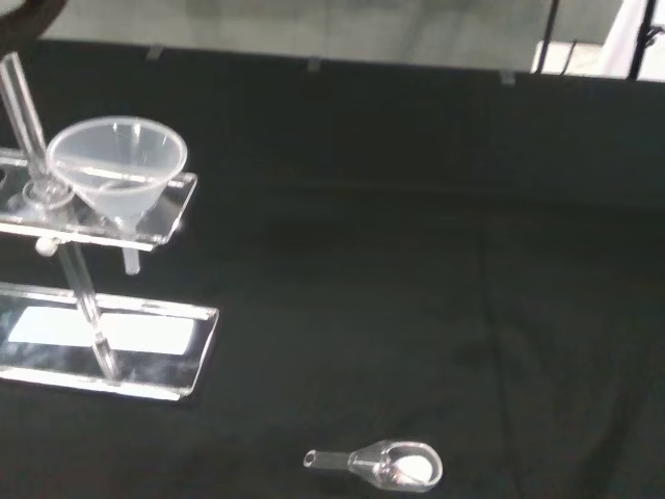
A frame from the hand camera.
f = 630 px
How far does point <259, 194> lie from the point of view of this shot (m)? About 0.748 metres
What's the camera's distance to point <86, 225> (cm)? About 44.1 centimetres
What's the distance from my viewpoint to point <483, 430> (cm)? About 53.6 centimetres
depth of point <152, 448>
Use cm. About 51.0 centimetres
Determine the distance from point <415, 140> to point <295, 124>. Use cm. About 16.2 centimetres
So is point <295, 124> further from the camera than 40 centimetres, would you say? Yes
